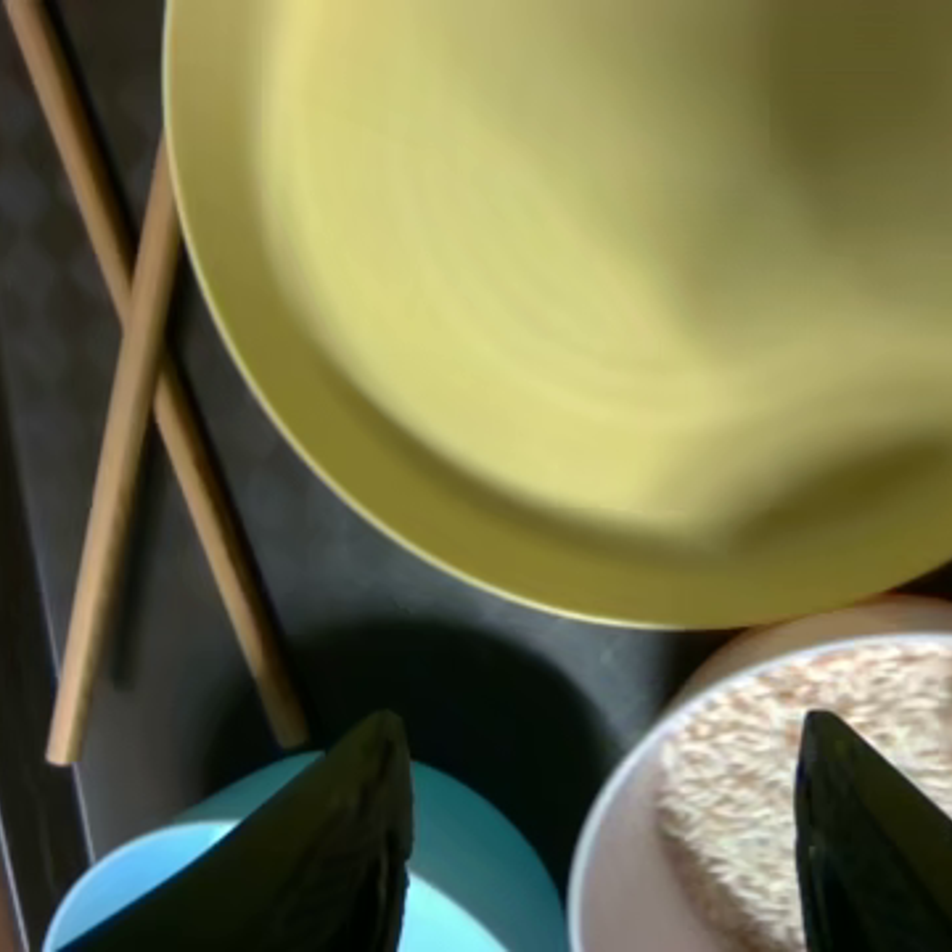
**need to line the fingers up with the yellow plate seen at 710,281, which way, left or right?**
right

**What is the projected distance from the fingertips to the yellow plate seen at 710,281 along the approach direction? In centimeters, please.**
9.8 cm

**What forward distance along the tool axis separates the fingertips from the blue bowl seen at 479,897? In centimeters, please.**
4.8 cm

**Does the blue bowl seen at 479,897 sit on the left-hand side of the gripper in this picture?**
yes

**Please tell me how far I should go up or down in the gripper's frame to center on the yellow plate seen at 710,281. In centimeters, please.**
3.5 cm up

